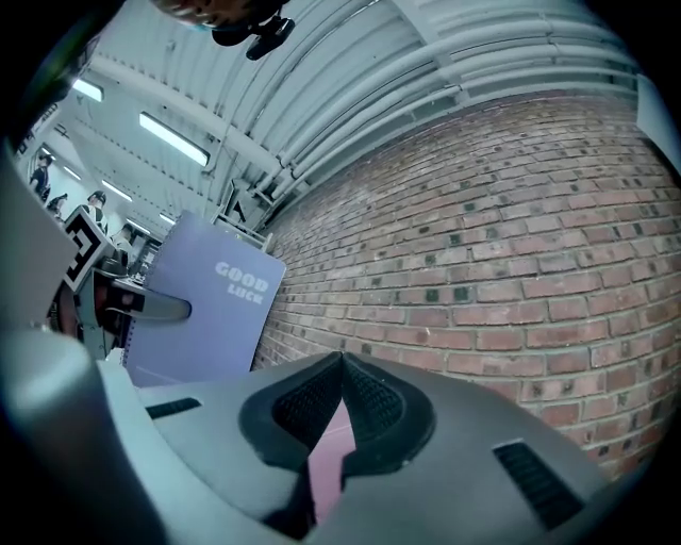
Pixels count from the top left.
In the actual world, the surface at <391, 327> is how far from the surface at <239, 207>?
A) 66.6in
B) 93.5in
B
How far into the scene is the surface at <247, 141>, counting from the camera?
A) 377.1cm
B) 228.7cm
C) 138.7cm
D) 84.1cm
C
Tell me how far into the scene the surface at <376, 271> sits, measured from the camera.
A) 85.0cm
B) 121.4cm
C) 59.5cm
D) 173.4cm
C
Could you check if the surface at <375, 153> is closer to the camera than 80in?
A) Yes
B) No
A
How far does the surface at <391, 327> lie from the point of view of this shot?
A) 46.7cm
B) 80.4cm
A
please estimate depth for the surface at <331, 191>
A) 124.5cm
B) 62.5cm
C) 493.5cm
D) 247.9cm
A
